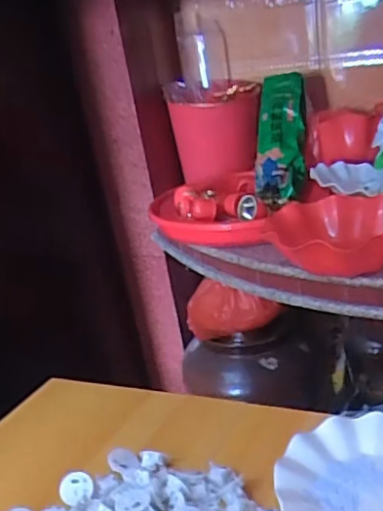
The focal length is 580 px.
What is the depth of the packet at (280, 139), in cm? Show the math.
Endpoints: (281, 73), (280, 205)
Real size ≈ 24.9 cm
Apparent size = √((281 − 280)² + (205 − 73)²) = 132 px
Depth = focal length × real size ÷ apparent size = 580 × 24.9 ÷ 132 = 109.4 cm
